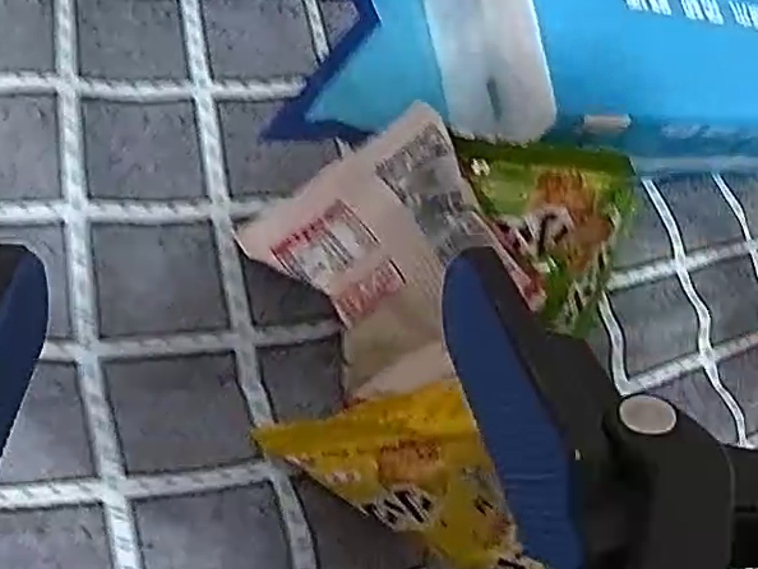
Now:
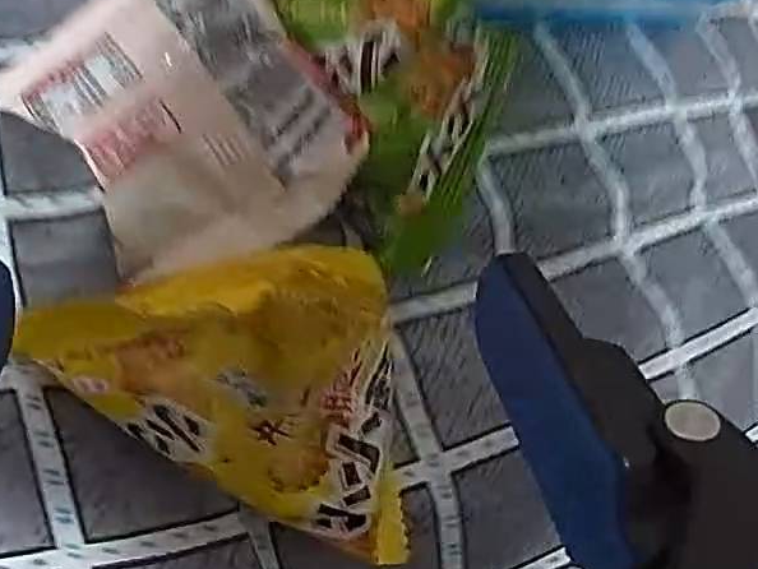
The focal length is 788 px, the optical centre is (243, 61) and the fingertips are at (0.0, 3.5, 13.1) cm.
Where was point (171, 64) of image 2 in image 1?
[398, 230]
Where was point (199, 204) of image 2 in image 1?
[412, 335]
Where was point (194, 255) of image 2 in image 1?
[403, 371]
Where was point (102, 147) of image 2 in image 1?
[349, 298]
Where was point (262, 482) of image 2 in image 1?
[468, 543]
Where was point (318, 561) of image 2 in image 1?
out of view
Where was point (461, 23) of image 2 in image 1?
[611, 203]
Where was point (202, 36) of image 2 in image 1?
[419, 208]
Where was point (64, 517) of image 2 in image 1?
out of view
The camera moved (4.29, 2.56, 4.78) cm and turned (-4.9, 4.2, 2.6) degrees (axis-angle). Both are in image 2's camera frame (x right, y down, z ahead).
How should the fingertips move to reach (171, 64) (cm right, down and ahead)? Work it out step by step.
Match in image 1: (398, 230)
Lens distortion: small
Without the rotation = (398, 230) rotated by (4.9, -4.2, -2.6) degrees = (343, 153)
Shift in x = 343 - 171 = 172 px
Pixels from centre = 343 - 243 = 100 px
Depth = (focal length * move right - pixels from centre * move ahead) / shift = (788 * 4.29 - 100 * 4.78) / 172 = (3380.52 - 478) / 172 = 2902.52 / 172 = 16.9 cm
Right of the camera = (x - centre x) * depth / focal length = (171 - 243) * 16.9 / 788 = -1.5 cm
Down from the camera = (y - centre y) * depth / focal length = (64 - 61) * 16.9 / 788 = 0.1 cm
From the fingertips = (right, down, depth) - fingertips = (-1.5, 0.1, 16.9) - (0.0, 3.5, 13.1) = (-1.5, -3.4, 3.8) cm
If I closed now, would that point be between the fingertips? no
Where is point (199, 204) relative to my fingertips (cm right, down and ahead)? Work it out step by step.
Match in image 1: (412, 335)
Lens distortion: too large to triangulate
Depth by eye ≈ 15.9 cm
Right of the camera = (x - centre x) * depth / focal length = (199 - 243) * 15.9 / 788 = -0.9 cm
Down from the camera = (y - centre y) * depth / focal length = (204 - 61) * 15.9 / 788 = 2.9 cm
From the fingertips = (right, down, depth) - fingertips = (-0.9, 2.9, 15.9) - (0.0, 3.5, 13.1) = (-0.9, -0.6, 2.8) cm
If I closed now, would that point be between the fingertips? no
